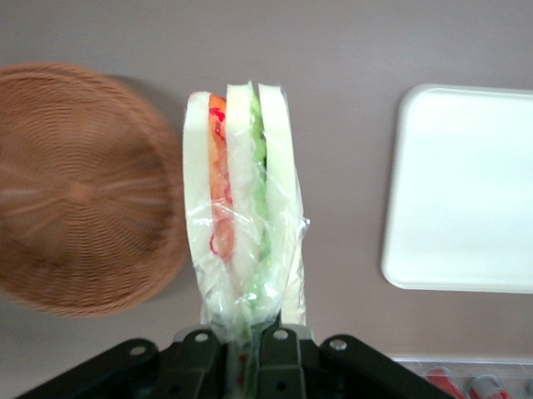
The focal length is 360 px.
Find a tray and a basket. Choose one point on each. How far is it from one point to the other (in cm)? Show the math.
Tray: pixel (492, 191), depth ≈ 46.4 cm
Basket: pixel (83, 194), depth ≈ 43.6 cm
Difference in the image plane ≈ 52.0 cm
Depth difference = 46.4 - 43.6 = 2.8 cm
Distance = √(difference in the image plane² + depth difference²) = √(52.0² + 2.8²) = 52.1 cm
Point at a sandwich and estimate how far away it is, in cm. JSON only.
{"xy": [243, 212], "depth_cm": 13.7}
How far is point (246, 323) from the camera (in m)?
0.132
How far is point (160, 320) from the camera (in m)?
0.495
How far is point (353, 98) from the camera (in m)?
0.432
